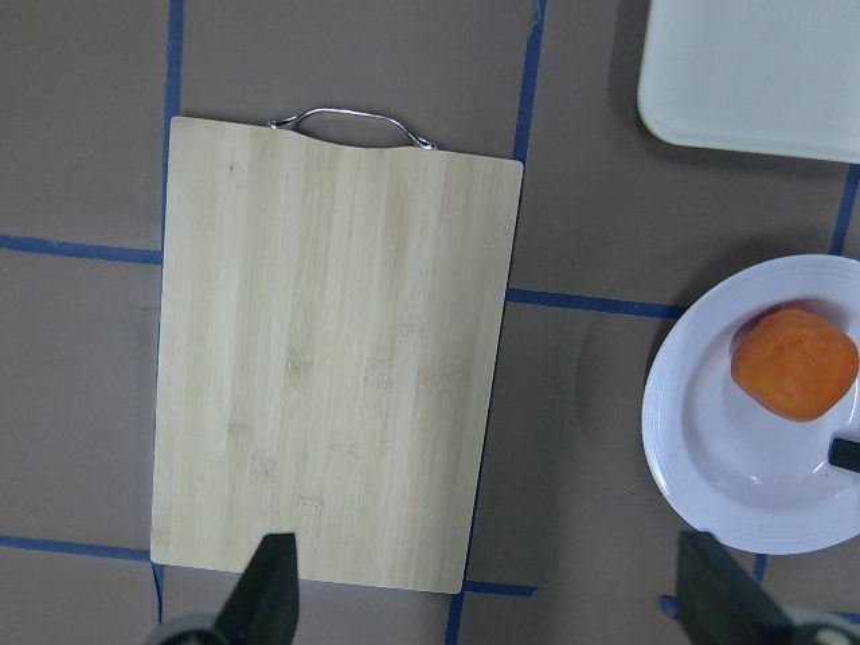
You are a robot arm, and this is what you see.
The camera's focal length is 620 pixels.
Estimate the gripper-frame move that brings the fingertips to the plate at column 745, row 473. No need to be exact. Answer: Move the gripper 9 in right, 4 in down and 12 in forward.
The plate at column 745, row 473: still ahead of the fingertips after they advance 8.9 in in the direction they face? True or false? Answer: True
